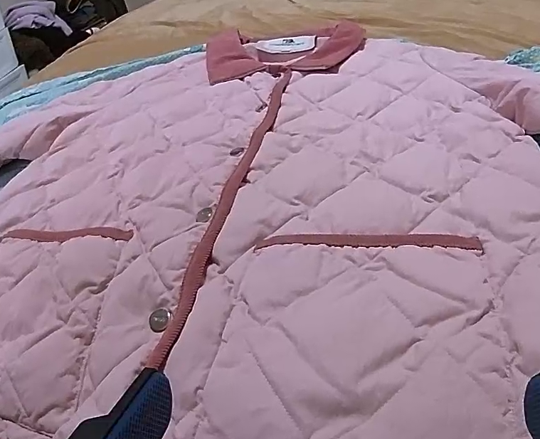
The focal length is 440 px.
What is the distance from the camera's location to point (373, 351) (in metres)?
0.195

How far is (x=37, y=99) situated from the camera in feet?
2.530

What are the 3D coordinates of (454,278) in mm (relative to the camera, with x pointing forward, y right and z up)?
(224, 101, -32)

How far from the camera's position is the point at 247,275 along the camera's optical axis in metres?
0.265

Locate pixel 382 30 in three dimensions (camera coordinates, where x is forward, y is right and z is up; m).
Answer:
(0.714, 0.189, 0.344)

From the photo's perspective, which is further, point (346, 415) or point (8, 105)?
point (8, 105)

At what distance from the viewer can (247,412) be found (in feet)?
0.611

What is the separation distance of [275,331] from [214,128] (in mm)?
297

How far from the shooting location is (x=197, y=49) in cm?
71.6

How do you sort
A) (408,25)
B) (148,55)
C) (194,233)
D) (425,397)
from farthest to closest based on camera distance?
(148,55) > (408,25) > (194,233) > (425,397)

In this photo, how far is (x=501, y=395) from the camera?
0.528 feet

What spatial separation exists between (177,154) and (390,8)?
27.50 inches

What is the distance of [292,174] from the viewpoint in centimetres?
35.6

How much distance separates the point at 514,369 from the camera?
16.9cm

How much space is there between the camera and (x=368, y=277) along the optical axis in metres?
0.238

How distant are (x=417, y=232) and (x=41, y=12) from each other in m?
2.100

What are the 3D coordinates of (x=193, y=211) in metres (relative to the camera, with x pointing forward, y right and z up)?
(0.337, -0.060, 0.007)

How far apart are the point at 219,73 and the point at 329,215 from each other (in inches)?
14.35

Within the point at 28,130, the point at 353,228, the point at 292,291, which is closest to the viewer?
the point at 292,291

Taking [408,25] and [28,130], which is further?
[408,25]

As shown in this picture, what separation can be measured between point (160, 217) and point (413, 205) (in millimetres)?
192

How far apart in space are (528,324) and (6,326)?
33.5 cm
